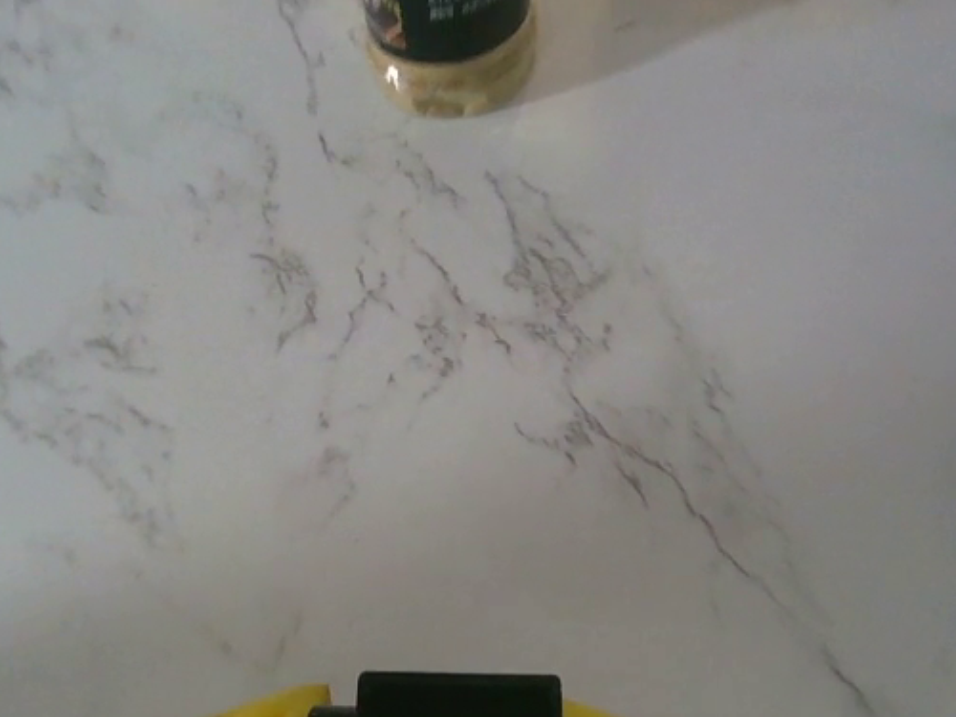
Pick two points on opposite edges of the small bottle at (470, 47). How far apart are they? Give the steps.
Real span ≈ 3.7 cm
Edges: (368, 47), (534, 47)
Span in pixels = 534 - 368 = 166 px
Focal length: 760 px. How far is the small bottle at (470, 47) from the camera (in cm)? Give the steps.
Depth = focal length * real span / span in pixels = 760 * 3.7 / 166 = 16.9 cm
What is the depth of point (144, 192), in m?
0.18
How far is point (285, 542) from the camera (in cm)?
14.4
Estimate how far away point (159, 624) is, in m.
0.14
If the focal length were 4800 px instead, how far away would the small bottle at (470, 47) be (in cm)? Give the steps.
Depth = focal length * real span / span in pixels = 4800 * 3.7 / 166 = 107.0 cm
